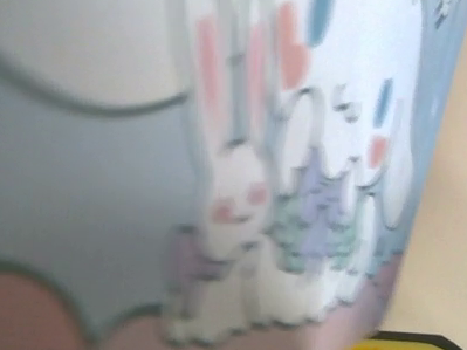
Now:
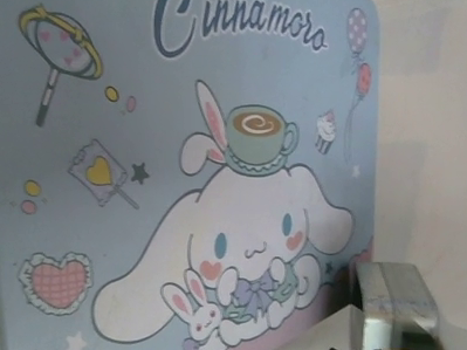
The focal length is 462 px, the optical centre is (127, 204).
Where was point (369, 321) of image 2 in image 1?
moved
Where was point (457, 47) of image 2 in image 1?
out of view
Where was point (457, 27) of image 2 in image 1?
out of view
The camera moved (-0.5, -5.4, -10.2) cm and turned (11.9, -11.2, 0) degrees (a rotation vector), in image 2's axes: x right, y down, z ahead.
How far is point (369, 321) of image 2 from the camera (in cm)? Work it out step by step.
In image 1: it moved, so can't triangulate
Depth: about 15.4 cm
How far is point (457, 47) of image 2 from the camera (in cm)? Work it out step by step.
In image 1: out of view, so can't triangulate
Depth: about 43.3 cm
